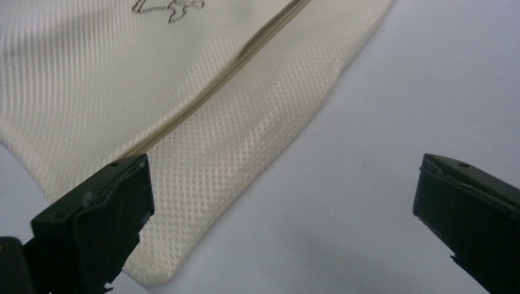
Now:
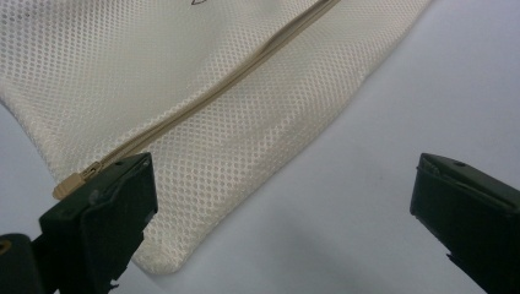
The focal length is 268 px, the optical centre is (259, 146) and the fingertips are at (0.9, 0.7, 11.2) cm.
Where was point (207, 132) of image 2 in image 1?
[190, 143]
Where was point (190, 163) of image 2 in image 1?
[175, 174]
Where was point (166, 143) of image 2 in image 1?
[151, 158]
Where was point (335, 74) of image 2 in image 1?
[310, 70]
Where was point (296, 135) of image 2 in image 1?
[276, 135]
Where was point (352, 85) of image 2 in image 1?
[328, 79]
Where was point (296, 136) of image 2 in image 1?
[276, 136]
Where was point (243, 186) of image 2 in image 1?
[228, 191]
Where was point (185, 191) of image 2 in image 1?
[172, 202]
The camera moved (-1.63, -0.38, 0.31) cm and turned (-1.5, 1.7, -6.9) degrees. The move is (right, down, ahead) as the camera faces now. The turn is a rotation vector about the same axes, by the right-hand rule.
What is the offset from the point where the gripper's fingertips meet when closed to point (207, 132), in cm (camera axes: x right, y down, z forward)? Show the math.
In image 1: (190, 143)
Lens distortion: small
Without the rotation = (190, 143) rotated by (1.5, -1.7, 6.9) degrees = (183, 127)
Disparity in x = 183 − 207 = -24 px
Pixels from centre = 183 − 259 = -76 px
Depth = (focal length × move right − pixels from centre × move ahead) / disparity = (268 × (-1.63) − (-76) × 0.31) / (-24) = (-436.84 − (-23.56)) / (-24) = -413.28 / (-24) = 17.2 cm
Right of the camera = (x − centre x) × depth / focal length = (207 − 259) × 17.2 / 268 = -3.3 cm
Down from the camera = (y − centre y) × depth / focal length = (132 − 146) × 17.2 / 268 = -0.9 cm
From the fingertips = (right, down, depth) − fingertips = (-3.3, -0.9, 17.2) − (0.9, 0.7, 11.2) = (-4.2, -1.6, 6.0) cm
Between the fingers? no
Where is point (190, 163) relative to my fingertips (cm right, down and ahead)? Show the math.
In image 1: (175, 174)
Lens distortion: small
Without the rotation = (175, 174) rotated by (1.5, -1.7, 6.9) degrees = (164, 156)
Disparity in x = 164 − 190 = -26 px
Pixels from centre = 164 − 259 = -95 px
Depth = (focal length × move right − pixels from centre × move ahead) / disparity = (268 × (-1.63) − (-95) × 0.31) / (-26) = (-436.84 − (-29.45)) / (-26) = -407.39 / (-26) = 15.7 cm
Right of the camera = (x − centre x) × depth / focal length = (190 − 259) × 15.7 / 268 = -4.0 cm
Down from the camera = (y − centre y) × depth / focal length = (163 − 146) × 15.7 / 268 = 1.0 cm
From the fingertips = (right, down, depth) − fingertips = (-4.0, 1.0, 15.7) − (0.9, 0.7, 11.2) = (-4.9, 0.3, 4.5) cm
Between the fingers? no
